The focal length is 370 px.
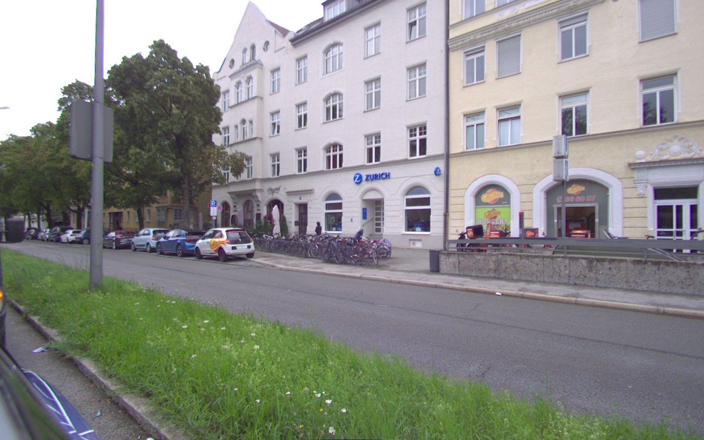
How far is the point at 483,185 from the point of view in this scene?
19097mm

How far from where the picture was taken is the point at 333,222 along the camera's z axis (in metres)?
26.8

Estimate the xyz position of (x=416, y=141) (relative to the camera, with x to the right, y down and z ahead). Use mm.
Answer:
(4186, -4494, 21946)

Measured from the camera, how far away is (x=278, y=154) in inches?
1199

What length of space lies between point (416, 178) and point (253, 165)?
1602 centimetres

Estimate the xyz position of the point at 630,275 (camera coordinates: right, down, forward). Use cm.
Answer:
(654, 127, 843)

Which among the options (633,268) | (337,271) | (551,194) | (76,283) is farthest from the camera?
(551,194)

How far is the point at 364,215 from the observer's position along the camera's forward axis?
2479cm

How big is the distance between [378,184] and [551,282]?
1496 centimetres

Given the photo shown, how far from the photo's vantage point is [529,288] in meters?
8.96

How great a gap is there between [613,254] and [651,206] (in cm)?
812

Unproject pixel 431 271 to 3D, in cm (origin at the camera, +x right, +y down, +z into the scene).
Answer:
(286, 172, 1234)

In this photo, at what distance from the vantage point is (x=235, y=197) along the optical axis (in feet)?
111

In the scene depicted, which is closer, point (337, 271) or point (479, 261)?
point (479, 261)

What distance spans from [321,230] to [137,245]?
1252cm

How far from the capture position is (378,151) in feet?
91.7

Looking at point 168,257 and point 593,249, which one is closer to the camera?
point 593,249

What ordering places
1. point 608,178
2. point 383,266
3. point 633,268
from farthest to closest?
point 608,178, point 383,266, point 633,268

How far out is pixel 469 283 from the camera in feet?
32.3

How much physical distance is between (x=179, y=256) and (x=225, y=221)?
16.4 m

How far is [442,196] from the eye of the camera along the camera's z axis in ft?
67.7

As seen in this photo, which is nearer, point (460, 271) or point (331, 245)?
point (460, 271)

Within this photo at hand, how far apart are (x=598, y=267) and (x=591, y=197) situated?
9.07 metres
